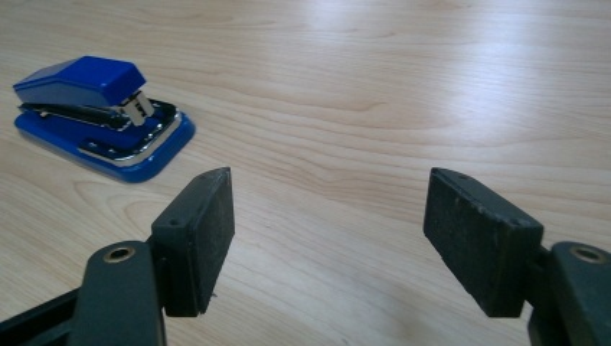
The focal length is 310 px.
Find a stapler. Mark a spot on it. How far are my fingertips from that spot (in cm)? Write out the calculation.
Where the fingertips would meet: pixel (329, 196), depth ≈ 11.2 cm
Stapler: pixel (90, 116), depth ≈ 19.4 cm
Ahead = object depth - fingertip depth = 19.4 - 11.2 = 8.2 cm
Right of the fingertips ≈ -14.3 cm
Down from the fingertips ≈ -4.4 cm
Straight-line distance = √(ahead² + right² + down²) = √(8.2² + (-14.3)² + (-4.4)²) = 17.1 cm
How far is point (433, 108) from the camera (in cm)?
19.8
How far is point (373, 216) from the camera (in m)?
0.152
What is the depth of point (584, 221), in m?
0.139
